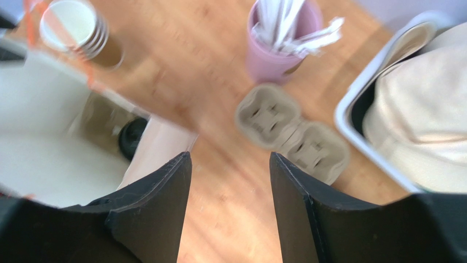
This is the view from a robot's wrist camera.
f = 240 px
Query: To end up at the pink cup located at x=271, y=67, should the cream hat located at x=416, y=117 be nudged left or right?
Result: left
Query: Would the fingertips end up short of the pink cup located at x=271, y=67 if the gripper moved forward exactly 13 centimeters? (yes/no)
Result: yes
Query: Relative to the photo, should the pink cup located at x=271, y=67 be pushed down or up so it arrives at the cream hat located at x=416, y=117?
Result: down
